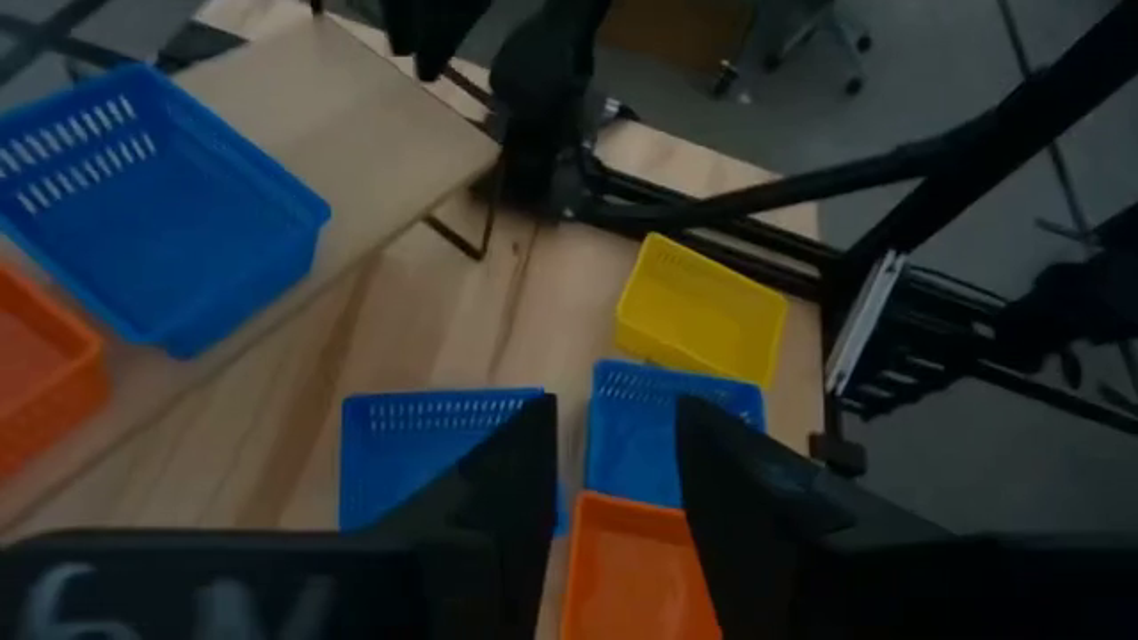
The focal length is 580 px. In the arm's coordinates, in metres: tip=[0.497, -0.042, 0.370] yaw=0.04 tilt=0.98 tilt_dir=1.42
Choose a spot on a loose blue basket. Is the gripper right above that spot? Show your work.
Loose blue basket: pixel (427, 452)
Where the gripper would land: (452, 639)
Gap right in the picture ≈ -0.035 m
Gap up in the picture ≈ 0.130 m
Picture right, in the arm's axes = (cos(yaw), sin(yaw)) = (cos(0.04), sin(0.04)) = (0.999, 0.040)
Picture up, in the arm's axes = (-sin(yaw), cos(yaw)) = (-0.040, 0.999)
Move = gap right · picture right + gap up · picture up = -0.035 · (0.999, 0.040) + 0.130 · (-0.040, 0.999) = (-0.040, 0.128) m
New position = tip + move = (0.497, -0.042) + (-0.040, 0.128) = (0.457, 0.086) m
Length of the move = √((-0.040)² + 0.128²) = 0.134 m
Lined up (within 0.02 m)? 0.134 ≥ 0.02, so no
